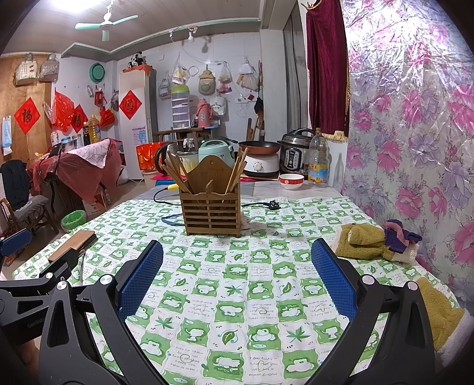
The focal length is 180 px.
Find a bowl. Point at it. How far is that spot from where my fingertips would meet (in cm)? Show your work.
Where the fingertips would meet: at (239, 239), depth: about 12.9 cm
Bowl: at (290, 181), depth: about 80.0 cm
Ahead = object depth - fingertip depth = 80.0 - 12.9 = 67.1 cm
Right of the fingertips: about 23.7 cm
Down from the fingertips: about -7.4 cm
Total distance = sqrt(ahead^2 + right^2 + down^2) = sqrt(67.1^2 + 23.7^2 + (-7.4)^2) = 71.5 cm
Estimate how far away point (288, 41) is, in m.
1.783
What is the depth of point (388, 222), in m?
0.306
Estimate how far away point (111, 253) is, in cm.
34.4
